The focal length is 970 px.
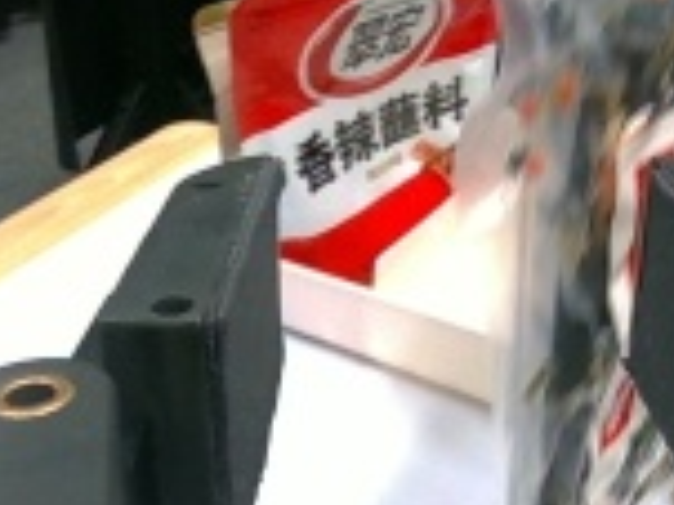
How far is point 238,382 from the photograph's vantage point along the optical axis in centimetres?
8.8

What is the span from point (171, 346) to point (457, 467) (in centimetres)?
35.0

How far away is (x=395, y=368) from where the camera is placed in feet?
1.593

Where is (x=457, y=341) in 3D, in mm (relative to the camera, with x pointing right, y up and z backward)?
(56, -42, -444)

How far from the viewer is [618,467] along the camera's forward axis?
23.2 cm

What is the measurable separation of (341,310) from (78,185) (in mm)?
278

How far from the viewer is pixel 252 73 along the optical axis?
0.430 m

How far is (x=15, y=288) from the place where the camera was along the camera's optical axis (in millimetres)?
554

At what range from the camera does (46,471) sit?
0.067 meters

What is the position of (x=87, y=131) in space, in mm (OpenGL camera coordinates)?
(-431, 208, -1728)

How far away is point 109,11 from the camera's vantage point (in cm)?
165.1

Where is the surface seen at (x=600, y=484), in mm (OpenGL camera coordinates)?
(64, -56, -228)

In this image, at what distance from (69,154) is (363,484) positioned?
56.67 inches

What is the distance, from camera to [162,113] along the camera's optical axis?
167.4cm

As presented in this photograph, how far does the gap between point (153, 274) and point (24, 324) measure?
1.515 ft

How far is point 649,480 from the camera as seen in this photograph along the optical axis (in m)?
0.256
